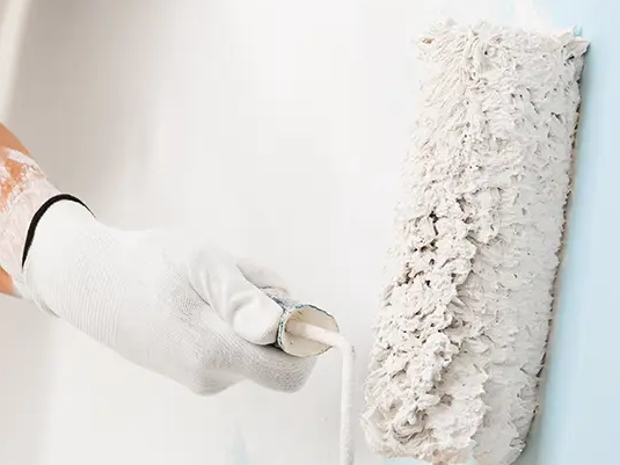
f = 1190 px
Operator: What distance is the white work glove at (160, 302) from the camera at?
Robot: 613 millimetres
